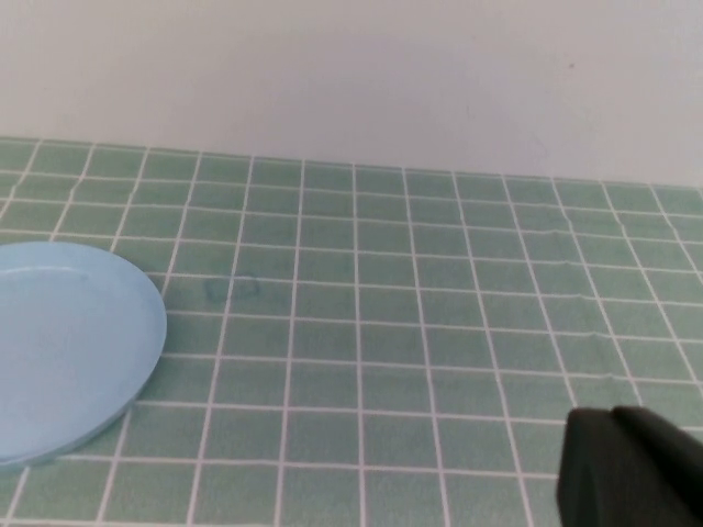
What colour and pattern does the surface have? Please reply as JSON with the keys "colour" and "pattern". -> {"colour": "green", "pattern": "grid of pale lines"}
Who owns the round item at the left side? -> The photo can't show who owns it.
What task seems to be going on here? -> Unclear; nothing is being held or moved in view.
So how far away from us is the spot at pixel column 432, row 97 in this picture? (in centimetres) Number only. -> 58.9
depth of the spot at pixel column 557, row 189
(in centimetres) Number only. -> 63.8
